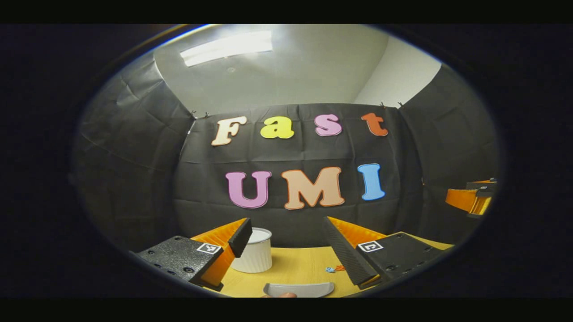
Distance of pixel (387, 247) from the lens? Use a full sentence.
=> Pixel (387, 247) has a depth from the camera of 61 mm.
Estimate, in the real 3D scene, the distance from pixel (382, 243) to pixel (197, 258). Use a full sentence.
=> The segment joining pixel (382, 243) and pixel (197, 258) has a length of 124 mm.
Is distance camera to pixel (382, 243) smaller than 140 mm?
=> Yes.
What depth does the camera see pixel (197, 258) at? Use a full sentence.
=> From where the picture was taken, pixel (197, 258) is about 57 mm away.
